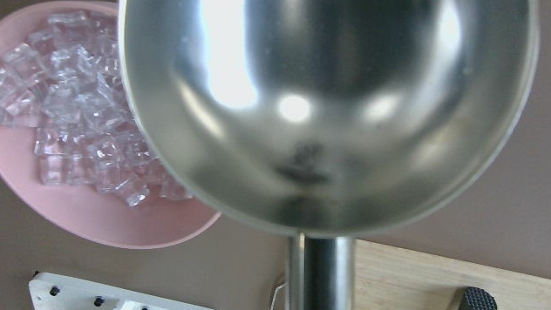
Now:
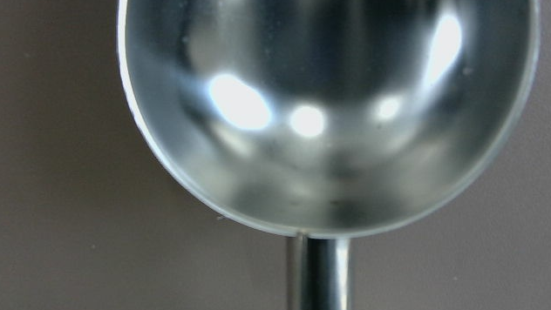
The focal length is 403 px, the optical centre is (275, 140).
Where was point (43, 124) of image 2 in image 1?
hidden
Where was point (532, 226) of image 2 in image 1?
out of view
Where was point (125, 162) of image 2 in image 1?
hidden
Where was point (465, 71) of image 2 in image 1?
moved
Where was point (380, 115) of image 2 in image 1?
moved
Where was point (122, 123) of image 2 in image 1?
hidden
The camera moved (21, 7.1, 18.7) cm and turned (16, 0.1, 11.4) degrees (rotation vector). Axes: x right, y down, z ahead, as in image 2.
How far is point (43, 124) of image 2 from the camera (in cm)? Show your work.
Same point in image 1: hidden, so can't triangulate
Estimated depth ~ 15.6 cm
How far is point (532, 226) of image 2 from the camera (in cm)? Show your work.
Same point in image 1: out of view, so can't triangulate
Estimated depth ~ 15.3 cm
